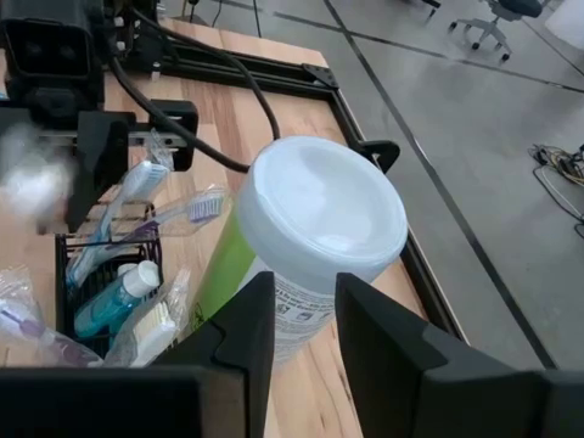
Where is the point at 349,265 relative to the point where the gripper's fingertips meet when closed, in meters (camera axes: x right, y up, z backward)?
(0.027, -0.007, -0.106)

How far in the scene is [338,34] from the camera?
10.767ft

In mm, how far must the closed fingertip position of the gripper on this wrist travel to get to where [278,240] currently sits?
108

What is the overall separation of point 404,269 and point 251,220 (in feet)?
1.182

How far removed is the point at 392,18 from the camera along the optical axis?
4004 millimetres

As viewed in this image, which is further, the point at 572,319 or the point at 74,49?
the point at 572,319

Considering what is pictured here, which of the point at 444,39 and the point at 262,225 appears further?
the point at 444,39

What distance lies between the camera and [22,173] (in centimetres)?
20.8

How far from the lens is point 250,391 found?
0.203 ft

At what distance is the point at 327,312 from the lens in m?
0.253

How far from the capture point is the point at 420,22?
425.0 centimetres

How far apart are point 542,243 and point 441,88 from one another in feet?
5.095

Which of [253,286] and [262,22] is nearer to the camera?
[253,286]

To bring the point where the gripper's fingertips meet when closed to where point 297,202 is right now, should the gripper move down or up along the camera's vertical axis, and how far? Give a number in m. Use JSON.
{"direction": "up", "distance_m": 0.028}

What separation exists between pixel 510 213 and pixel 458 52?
2.271 metres

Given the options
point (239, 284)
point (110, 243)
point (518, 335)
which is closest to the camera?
point (239, 284)

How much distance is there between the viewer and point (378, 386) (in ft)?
0.244

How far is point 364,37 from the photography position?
3462 mm

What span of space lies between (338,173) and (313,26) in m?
3.336

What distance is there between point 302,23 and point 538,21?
4.203 metres

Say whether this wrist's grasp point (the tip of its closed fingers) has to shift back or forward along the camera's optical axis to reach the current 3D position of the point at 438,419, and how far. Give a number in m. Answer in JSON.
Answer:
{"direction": "back", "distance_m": 0.056}

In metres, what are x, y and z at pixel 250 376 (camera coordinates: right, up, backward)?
(-0.007, -0.025, -0.061)

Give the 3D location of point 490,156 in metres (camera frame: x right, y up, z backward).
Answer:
(1.427, 0.451, -2.918)

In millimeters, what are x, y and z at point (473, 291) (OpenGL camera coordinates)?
(883, -353, -1970)

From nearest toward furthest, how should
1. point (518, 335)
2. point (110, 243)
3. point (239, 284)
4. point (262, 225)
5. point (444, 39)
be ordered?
point (262, 225) → point (239, 284) → point (110, 243) → point (518, 335) → point (444, 39)

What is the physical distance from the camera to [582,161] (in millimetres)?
3321

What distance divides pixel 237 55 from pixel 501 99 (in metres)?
3.717
